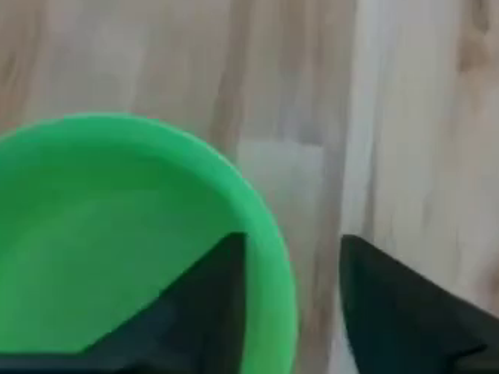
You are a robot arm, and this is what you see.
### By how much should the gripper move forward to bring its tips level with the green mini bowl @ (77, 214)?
4.0 centimetres

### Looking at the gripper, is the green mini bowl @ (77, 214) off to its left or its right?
left

